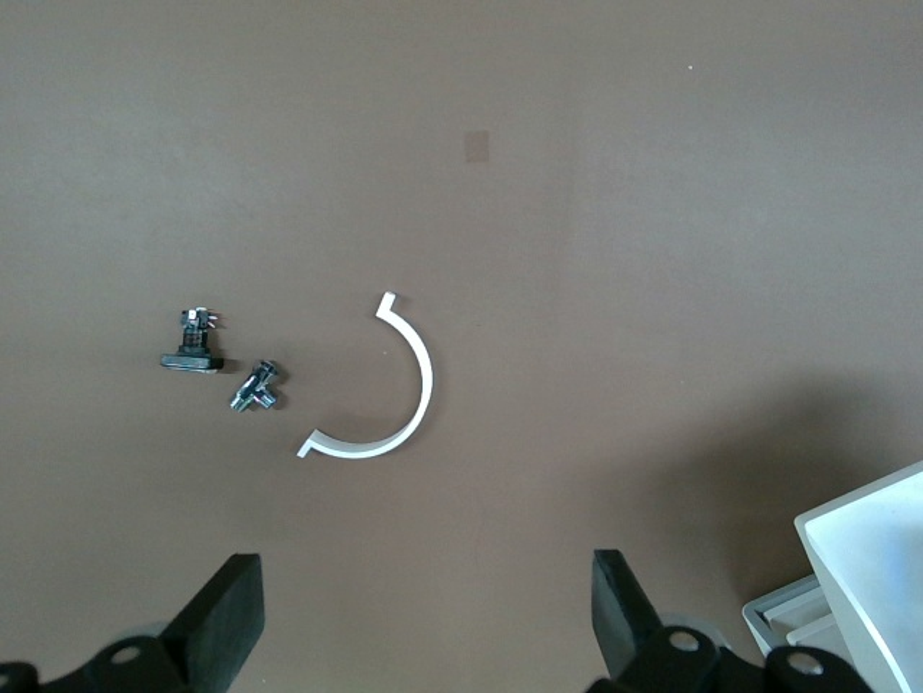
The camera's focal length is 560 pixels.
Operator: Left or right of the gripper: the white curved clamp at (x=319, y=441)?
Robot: Left
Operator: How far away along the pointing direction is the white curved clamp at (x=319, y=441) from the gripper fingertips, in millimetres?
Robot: 408 mm
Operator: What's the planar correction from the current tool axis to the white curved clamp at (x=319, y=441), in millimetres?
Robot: Left 142 mm, down 65 mm
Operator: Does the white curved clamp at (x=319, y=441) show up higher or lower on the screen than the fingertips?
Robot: Higher
